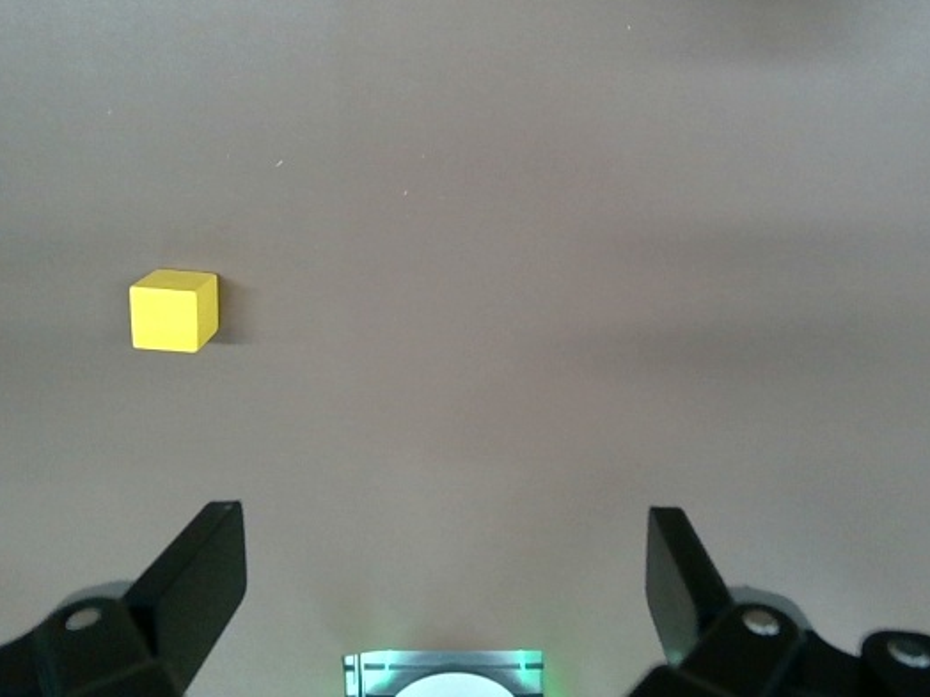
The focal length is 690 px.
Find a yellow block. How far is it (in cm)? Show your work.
Pixel: (171, 302)
Endpoints: (173, 270), (173, 350)
Span in the image = 350 - 270 = 80 px
Actual span ≈ 6.4 cm
Depth = focal length × actual span / span in the image = 690 × 6.4 / 80 = 55.2 cm
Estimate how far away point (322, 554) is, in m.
0.633
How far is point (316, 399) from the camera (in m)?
0.588
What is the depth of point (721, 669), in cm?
9.4
